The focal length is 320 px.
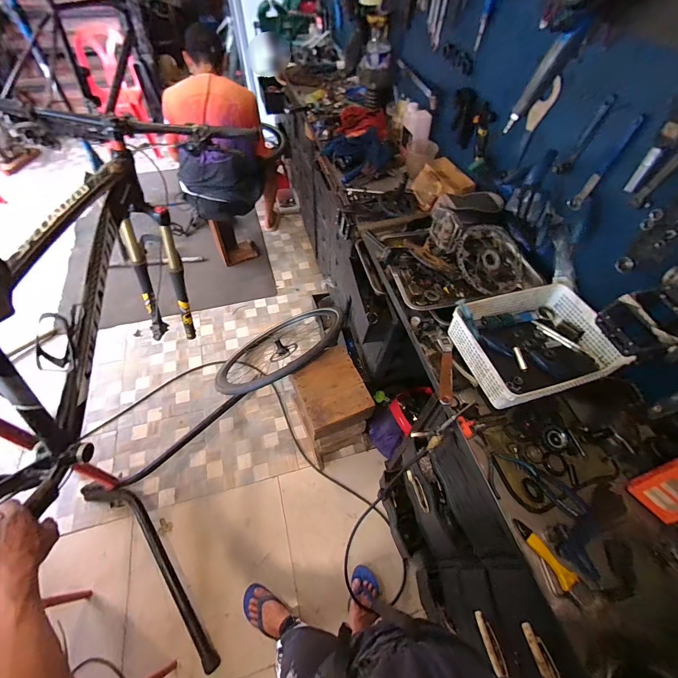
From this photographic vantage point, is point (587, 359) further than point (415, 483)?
No

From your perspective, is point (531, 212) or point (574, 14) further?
point (531, 212)

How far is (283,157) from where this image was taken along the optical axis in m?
2.414

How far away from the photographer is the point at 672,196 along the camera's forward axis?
0.578 metres

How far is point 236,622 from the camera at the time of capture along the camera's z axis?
44.47 inches

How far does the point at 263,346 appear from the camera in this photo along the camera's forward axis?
169.7 cm

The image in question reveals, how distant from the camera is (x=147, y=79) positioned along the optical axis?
1.916m

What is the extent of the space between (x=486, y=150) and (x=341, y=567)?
1.505m

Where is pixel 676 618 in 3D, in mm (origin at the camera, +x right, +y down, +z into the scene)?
(536, 444, 515)

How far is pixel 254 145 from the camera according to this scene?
174.6cm

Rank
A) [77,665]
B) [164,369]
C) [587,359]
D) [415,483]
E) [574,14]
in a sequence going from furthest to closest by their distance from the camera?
[164,369] → [77,665] → [415,483] → [587,359] → [574,14]

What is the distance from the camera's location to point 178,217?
225.7 centimetres

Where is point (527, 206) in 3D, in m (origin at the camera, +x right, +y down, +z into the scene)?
(0.489, -0.343, 0.839)

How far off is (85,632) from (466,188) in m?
1.985

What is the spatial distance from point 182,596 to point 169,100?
2.076 m

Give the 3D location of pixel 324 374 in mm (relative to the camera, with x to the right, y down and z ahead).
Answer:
(-57, 139, 1279)

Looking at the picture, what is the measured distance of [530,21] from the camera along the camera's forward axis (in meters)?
0.770

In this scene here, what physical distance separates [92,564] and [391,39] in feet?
7.861

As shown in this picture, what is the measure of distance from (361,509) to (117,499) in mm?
976

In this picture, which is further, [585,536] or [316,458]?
[316,458]

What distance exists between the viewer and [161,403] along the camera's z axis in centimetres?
157.5

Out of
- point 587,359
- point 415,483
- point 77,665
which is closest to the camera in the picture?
point 587,359

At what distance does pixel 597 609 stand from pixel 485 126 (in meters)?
1.162
